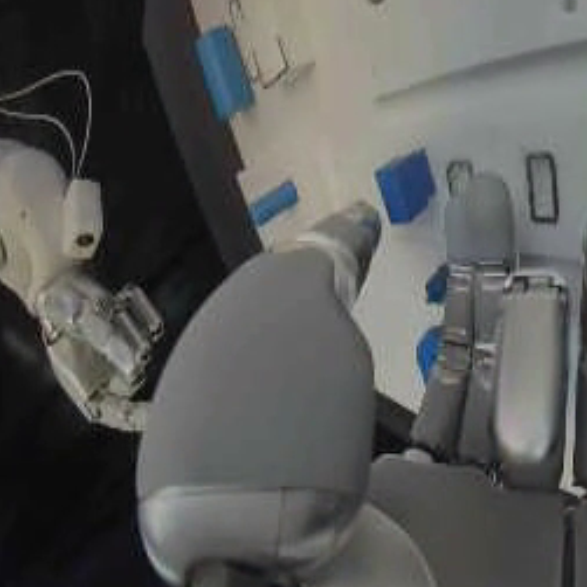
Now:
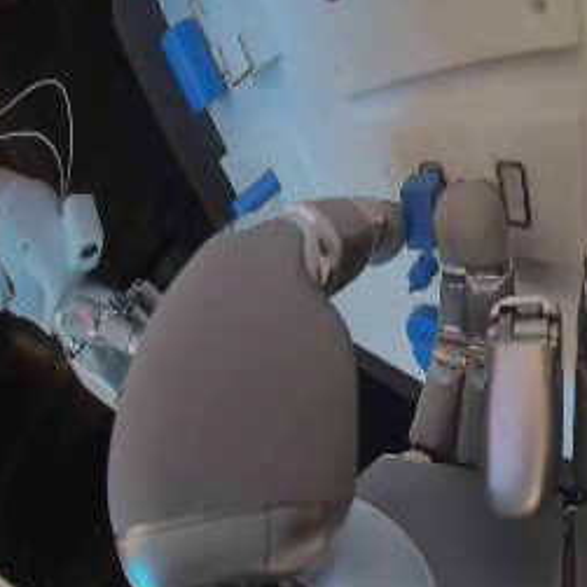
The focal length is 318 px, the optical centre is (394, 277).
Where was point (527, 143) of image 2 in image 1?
[552, 138]
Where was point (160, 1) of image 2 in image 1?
[195, 8]
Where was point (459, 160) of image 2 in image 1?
[487, 157]
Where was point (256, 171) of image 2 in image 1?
[273, 182]
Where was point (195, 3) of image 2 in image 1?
[235, 7]
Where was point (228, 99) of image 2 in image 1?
[254, 107]
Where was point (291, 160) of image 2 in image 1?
[312, 168]
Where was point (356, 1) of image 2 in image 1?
[395, 4]
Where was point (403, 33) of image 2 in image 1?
[441, 33]
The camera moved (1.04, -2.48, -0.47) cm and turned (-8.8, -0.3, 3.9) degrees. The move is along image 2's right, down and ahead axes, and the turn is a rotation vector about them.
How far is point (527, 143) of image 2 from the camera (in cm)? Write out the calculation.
Same point in image 1: (552, 138)
Lens distortion: too large to triangulate
Estimated depth: about 10.3 cm
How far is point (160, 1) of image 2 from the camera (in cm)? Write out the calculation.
Same point in image 1: (195, 8)
Lens distortion: too large to triangulate
Estimated depth: about 21.5 cm
